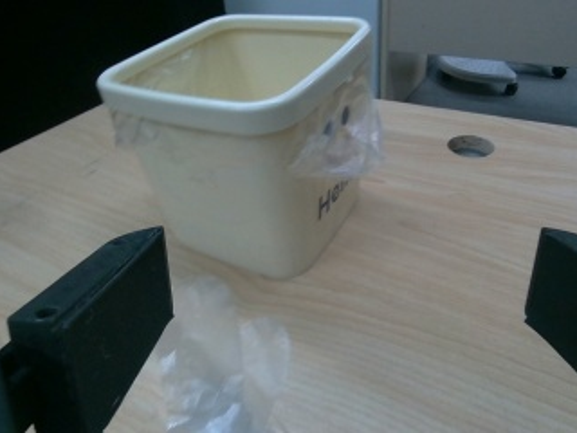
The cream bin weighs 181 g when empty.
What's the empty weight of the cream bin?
It weighs 181 g empty.
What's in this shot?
A cream bin with a clear plastic liner sits on a light wood desk, with crumpled clear plastic in front of it and black gripper fingers at both sides.
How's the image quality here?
It's a bit soft and grainy, with fairly dim lighting.
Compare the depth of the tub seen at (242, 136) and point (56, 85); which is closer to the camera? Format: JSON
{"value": "tub seen at (242, 136)"}
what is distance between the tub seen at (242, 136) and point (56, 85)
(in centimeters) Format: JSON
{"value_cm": 90.8}
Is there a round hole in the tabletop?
Yes, there's a round hole in it toward the right.
